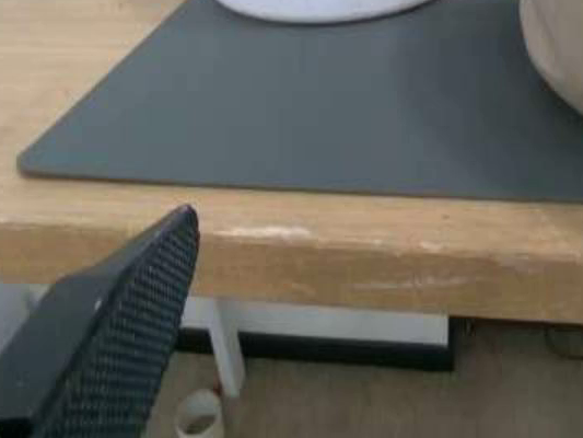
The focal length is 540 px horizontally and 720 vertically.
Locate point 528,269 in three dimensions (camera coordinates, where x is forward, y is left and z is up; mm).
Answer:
(165, -76, -13)

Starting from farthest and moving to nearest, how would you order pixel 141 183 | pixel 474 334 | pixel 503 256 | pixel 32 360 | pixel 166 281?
pixel 474 334 → pixel 141 183 → pixel 503 256 → pixel 166 281 → pixel 32 360

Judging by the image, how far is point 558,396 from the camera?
96.5 centimetres

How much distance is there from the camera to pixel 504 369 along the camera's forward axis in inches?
40.26

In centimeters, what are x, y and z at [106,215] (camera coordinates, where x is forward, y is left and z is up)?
(21.1, 6.6, 0.2)

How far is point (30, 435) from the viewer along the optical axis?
0.075 metres

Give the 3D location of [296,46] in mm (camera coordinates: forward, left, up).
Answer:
(301, -4, 73)

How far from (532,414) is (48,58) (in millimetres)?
909

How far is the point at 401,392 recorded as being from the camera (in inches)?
40.27

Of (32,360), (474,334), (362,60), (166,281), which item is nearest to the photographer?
(32,360)

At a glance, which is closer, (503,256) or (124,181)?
(503,256)

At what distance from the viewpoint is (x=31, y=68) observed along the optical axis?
1.076 ft

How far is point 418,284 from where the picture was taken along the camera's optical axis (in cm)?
17.7

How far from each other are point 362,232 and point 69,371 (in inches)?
4.55

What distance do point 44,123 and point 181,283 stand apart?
19.0 cm

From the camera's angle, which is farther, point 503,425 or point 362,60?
point 503,425

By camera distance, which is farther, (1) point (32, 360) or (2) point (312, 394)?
(2) point (312, 394)

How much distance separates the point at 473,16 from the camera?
30.2cm

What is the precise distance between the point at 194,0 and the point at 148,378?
31.3cm

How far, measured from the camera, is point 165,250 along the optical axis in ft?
0.352

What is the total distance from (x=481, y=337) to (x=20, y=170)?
1007 mm

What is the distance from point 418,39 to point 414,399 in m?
0.806

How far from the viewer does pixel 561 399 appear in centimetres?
96.0
